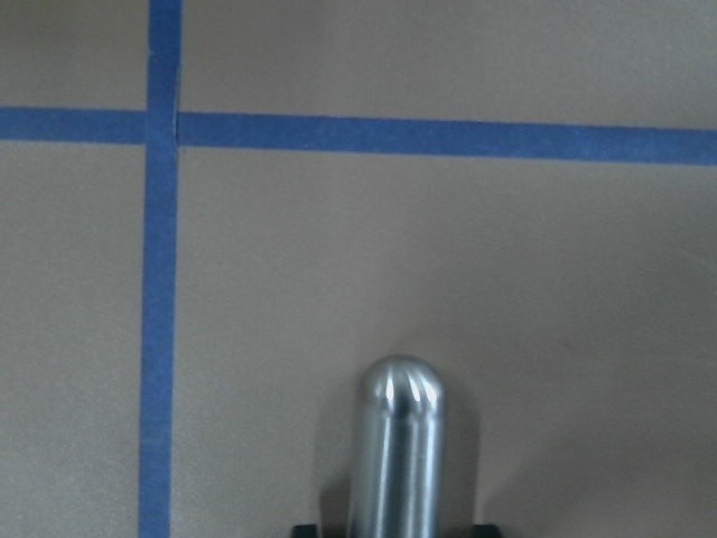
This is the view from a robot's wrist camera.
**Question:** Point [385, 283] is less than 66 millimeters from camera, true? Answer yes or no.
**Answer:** No.

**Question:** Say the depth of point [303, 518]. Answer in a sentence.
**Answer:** Point [303, 518] lies at roughly 156 millimeters from the camera.

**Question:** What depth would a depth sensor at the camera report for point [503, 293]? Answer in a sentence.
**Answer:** The distance between the lens and point [503, 293] is 149 millimeters.

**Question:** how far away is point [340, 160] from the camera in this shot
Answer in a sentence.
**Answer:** Point [340, 160] lies at roughly 149 millimeters from the camera.

